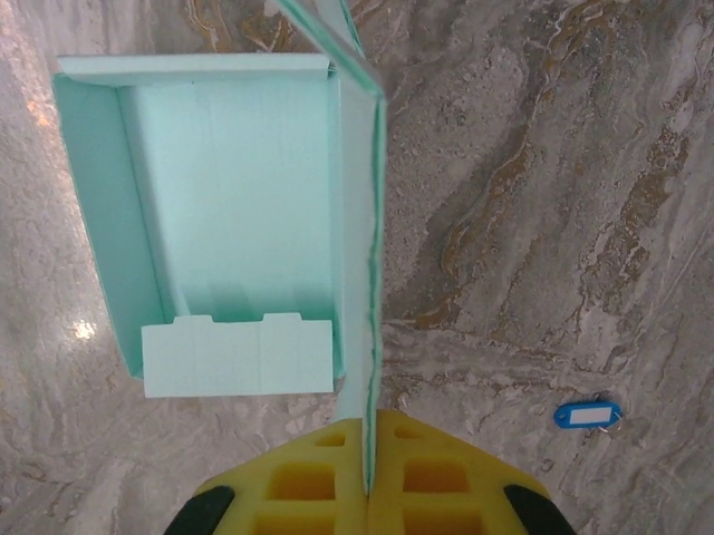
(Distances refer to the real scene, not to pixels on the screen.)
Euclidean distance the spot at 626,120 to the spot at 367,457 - 26.0 centimetres
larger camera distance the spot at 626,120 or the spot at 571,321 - the spot at 571,321
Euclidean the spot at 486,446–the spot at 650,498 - 18.5 centimetres
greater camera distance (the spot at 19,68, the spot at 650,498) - the spot at 650,498
